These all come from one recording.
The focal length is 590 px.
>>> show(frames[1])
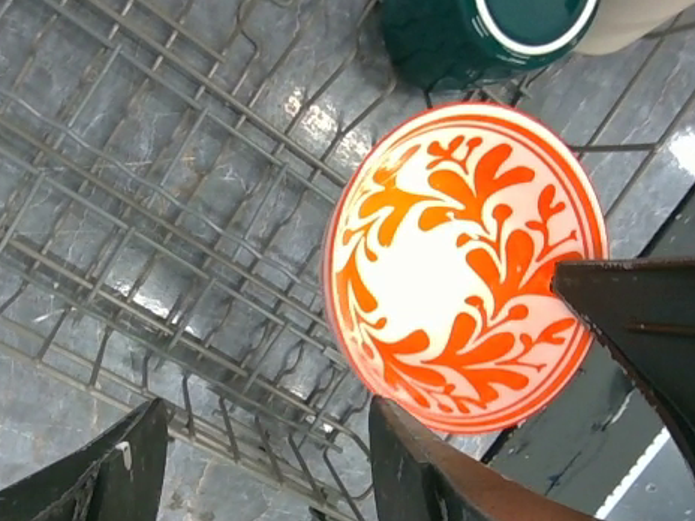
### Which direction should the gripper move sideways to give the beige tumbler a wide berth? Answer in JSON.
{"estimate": "left"}

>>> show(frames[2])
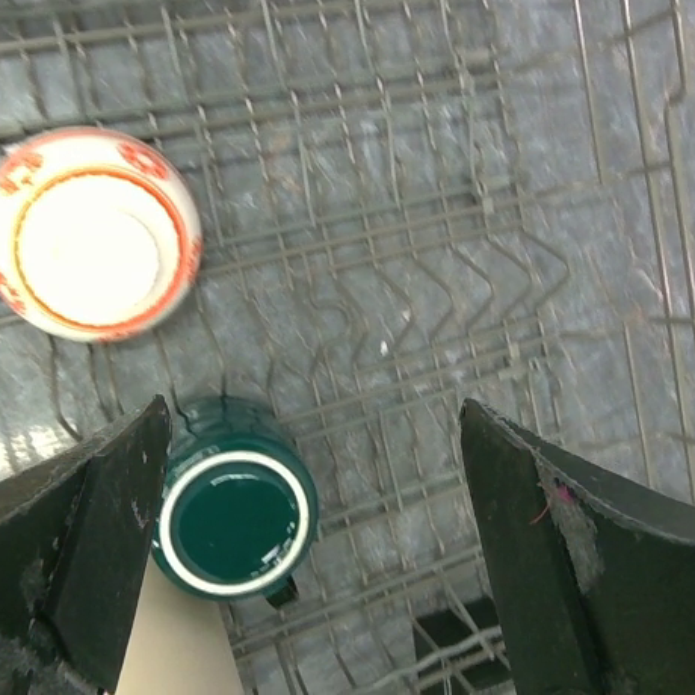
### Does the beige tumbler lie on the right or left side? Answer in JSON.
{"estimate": "left"}

